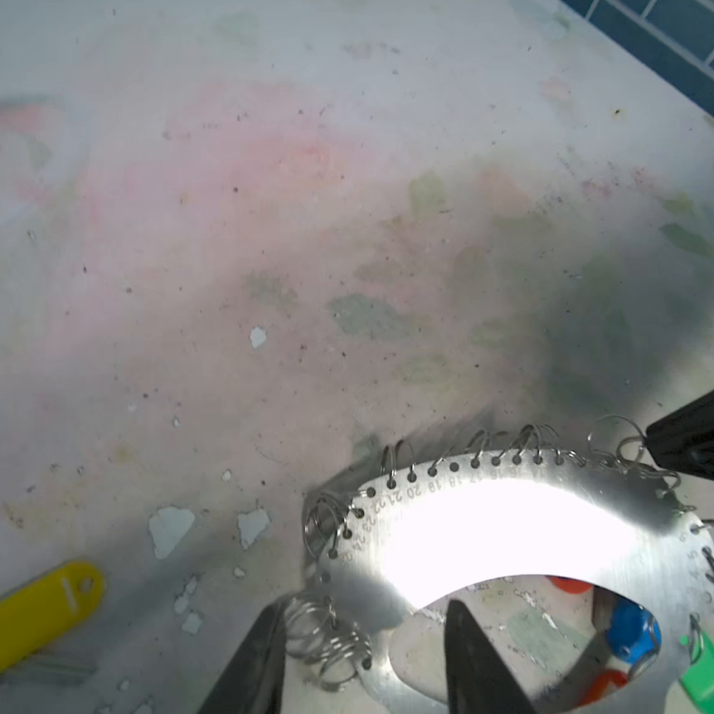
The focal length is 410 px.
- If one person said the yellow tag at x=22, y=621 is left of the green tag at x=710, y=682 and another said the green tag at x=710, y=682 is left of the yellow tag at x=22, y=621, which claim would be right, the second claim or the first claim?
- The first claim.
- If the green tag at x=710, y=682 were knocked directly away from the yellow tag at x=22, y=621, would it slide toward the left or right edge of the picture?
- Right.
